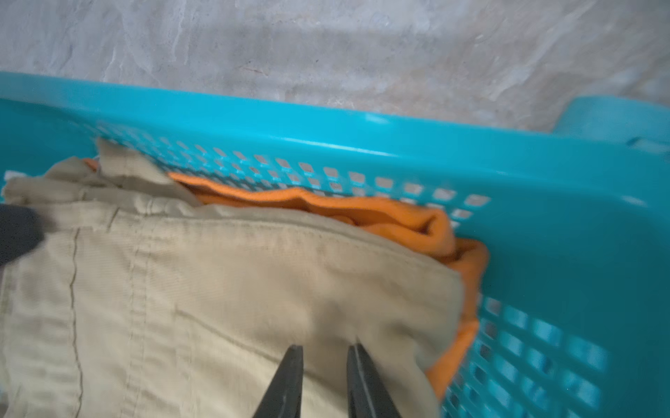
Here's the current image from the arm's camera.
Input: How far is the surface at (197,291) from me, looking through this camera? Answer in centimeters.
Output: 11.8
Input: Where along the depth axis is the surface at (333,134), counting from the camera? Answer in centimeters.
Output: 7.9
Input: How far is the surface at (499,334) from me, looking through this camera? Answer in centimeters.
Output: 11.2
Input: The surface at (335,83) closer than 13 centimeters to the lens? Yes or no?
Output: no
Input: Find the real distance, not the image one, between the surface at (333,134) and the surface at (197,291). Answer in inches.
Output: 3.9
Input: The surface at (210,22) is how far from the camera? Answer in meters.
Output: 0.224
